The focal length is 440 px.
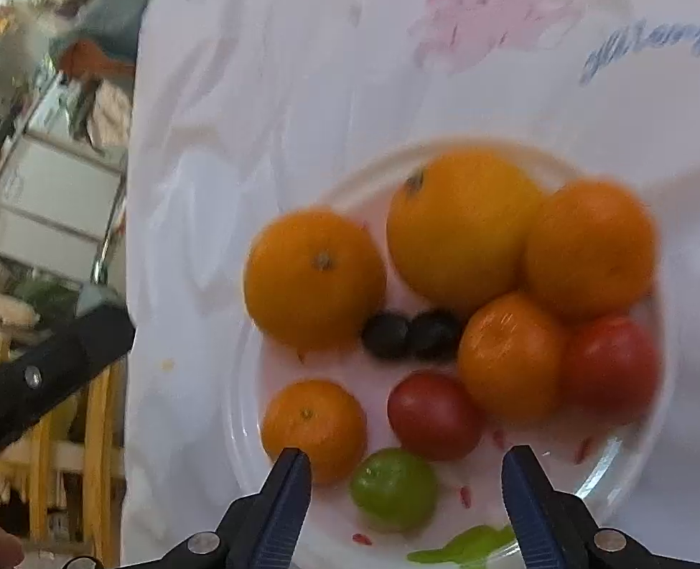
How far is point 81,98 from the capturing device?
2.402 ft

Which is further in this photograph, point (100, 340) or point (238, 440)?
point (238, 440)

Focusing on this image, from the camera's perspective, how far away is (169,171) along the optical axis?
0.377 meters

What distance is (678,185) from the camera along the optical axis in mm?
126

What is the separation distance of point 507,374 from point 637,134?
4.40 inches

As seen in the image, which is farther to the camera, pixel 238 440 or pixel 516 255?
pixel 238 440

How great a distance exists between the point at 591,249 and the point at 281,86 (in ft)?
0.941

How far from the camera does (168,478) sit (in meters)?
0.236

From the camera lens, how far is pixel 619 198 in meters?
0.107

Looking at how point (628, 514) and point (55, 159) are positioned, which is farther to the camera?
point (55, 159)

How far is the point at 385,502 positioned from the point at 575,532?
8.4cm

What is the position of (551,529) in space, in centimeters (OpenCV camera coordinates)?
(3.9, 4.7, 7.0)

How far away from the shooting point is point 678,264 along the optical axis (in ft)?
0.397

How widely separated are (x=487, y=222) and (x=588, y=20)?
0.148 metres

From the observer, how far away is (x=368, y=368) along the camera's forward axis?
0.200 metres

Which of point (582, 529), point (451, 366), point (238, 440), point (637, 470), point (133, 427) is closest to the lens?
point (582, 529)

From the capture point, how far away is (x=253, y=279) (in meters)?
0.187

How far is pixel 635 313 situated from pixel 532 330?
0.036 metres

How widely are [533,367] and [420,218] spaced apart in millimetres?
62

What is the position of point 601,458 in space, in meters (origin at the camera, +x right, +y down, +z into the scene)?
(0.075, 0.051, 0.110)

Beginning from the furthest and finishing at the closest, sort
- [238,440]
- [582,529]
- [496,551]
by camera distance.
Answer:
[238,440]
[496,551]
[582,529]

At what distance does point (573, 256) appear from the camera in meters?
0.113

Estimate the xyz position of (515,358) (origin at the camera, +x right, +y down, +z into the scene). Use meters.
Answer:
(0.050, 0.022, 0.127)
